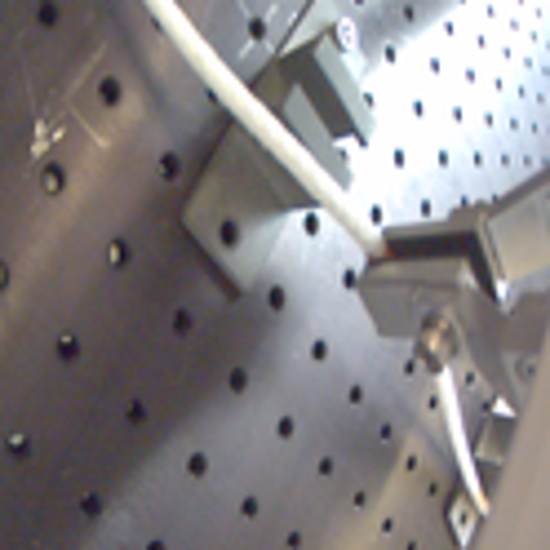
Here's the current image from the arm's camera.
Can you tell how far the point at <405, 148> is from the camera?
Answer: Approx. 194 mm.
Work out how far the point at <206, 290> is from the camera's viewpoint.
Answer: Approx. 141 mm.
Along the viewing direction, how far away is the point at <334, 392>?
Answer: Approx. 173 mm.
